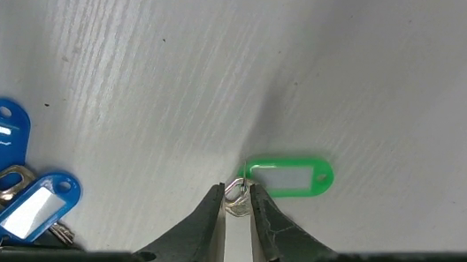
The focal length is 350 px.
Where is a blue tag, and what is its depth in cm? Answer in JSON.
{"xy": [54, 194], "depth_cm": 17.2}
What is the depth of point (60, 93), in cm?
15.4
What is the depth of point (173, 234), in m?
0.091
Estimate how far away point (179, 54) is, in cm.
15.0
